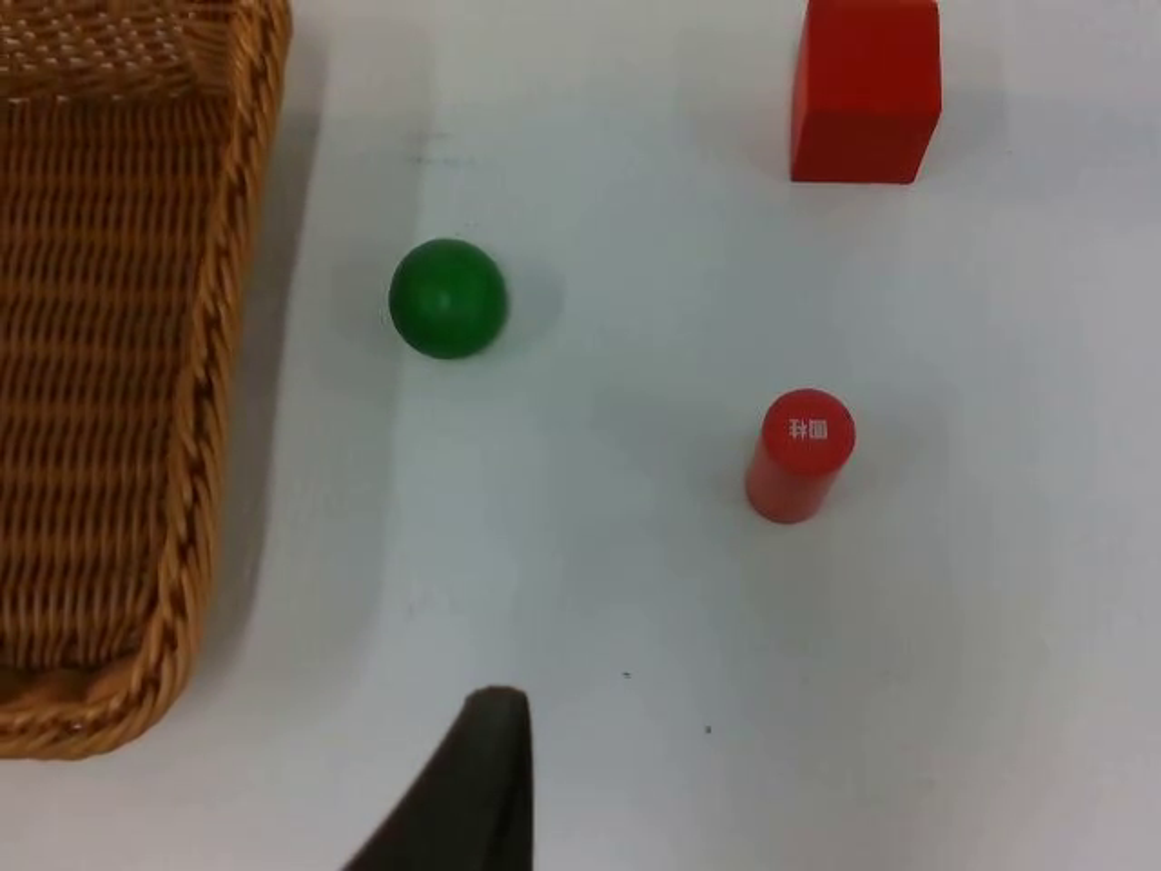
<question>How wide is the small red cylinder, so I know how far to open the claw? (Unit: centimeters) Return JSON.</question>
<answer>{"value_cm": 2.6}</answer>
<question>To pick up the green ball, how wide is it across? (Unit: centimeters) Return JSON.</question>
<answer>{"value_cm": 4.3}</answer>
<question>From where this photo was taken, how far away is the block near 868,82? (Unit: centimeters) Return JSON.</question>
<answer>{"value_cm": 39.9}</answer>
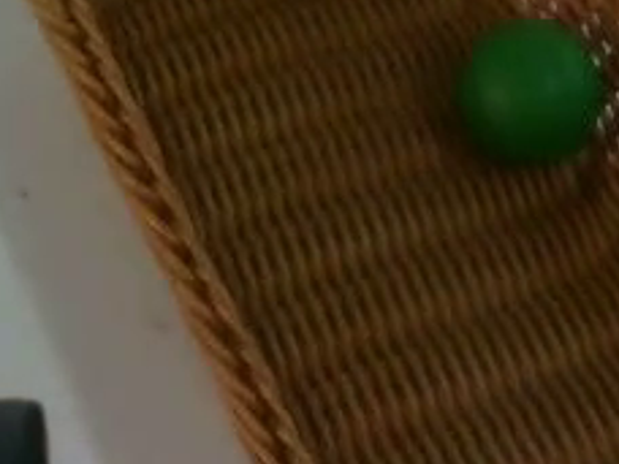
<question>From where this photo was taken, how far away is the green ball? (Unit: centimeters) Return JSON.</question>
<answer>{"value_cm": 51.4}</answer>
